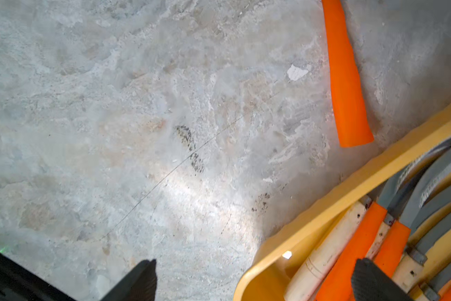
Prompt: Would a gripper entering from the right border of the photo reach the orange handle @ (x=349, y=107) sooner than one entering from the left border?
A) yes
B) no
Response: A

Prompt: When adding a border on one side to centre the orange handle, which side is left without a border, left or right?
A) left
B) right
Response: A

